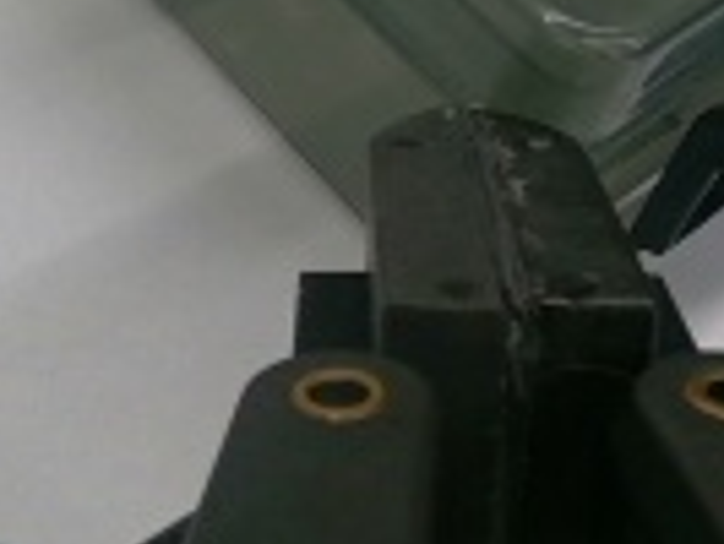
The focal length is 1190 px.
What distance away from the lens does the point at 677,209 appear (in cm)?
13.3

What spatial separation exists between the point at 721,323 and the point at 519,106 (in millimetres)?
52

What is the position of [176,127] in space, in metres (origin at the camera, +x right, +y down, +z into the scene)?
(-0.022, -0.018, 0.142)

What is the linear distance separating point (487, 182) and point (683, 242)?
2.77 inches

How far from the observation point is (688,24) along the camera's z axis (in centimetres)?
10.5

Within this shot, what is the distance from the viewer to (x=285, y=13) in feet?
0.420

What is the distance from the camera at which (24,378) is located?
4.80 inches

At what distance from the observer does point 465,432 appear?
0.247 feet

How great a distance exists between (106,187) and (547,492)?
0.075 metres

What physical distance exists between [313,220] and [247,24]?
0.024 meters

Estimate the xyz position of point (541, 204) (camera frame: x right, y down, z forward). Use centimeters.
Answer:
(1.2, -0.5, 8.2)

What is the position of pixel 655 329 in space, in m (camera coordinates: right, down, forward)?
(0.018, 0.003, 0.074)

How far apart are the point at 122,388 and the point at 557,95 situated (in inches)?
2.14

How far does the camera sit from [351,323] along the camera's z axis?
3.32 inches

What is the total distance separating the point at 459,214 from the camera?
8.2 cm

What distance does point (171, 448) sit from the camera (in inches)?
4.76

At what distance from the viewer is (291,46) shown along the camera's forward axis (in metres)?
0.131
